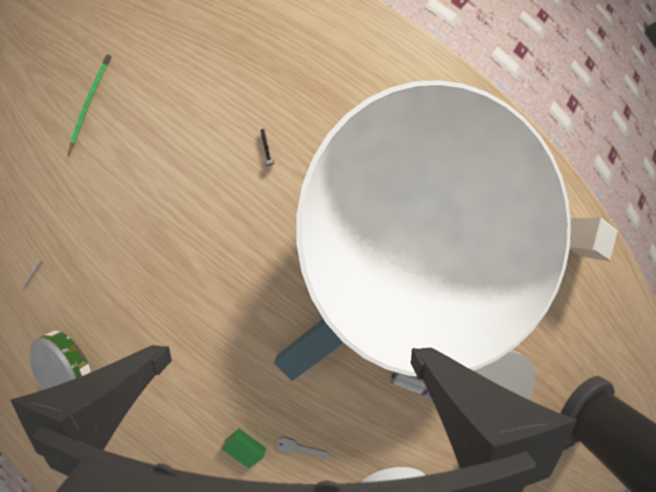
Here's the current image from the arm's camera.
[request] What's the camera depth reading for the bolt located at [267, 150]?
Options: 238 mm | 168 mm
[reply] 238 mm
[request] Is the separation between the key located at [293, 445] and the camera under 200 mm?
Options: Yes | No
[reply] No
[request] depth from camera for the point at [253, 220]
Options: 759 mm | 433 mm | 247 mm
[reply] 247 mm
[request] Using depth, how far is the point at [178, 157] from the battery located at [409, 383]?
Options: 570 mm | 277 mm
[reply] 277 mm
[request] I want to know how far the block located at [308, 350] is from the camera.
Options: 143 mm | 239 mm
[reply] 239 mm
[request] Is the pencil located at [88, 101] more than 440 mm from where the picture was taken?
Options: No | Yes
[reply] No
